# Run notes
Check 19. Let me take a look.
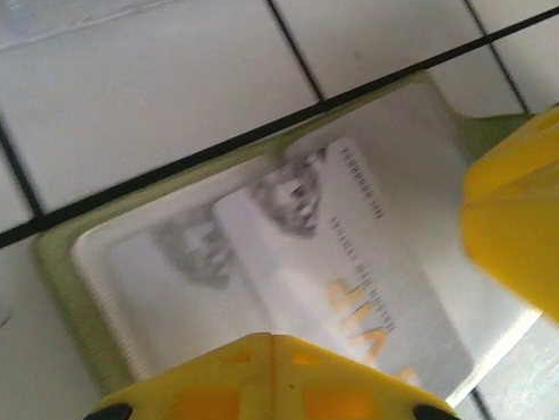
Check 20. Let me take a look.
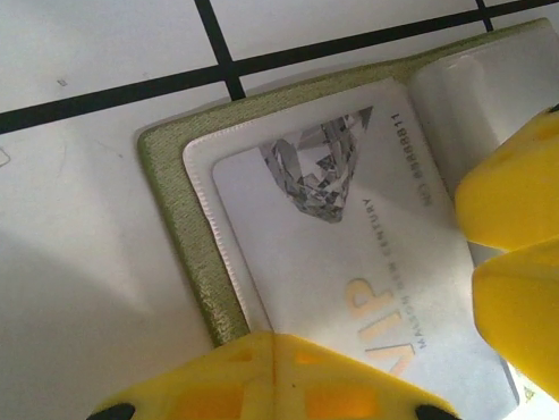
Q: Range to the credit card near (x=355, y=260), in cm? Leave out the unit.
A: 10.4
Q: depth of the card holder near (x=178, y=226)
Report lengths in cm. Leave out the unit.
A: 9.3
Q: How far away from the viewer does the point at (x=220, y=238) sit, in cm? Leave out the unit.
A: 9.6
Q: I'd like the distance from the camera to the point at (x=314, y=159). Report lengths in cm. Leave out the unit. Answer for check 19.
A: 14.4
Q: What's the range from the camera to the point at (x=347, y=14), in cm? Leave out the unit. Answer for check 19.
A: 17.4
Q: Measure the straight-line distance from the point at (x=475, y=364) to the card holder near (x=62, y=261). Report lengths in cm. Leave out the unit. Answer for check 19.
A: 13.3
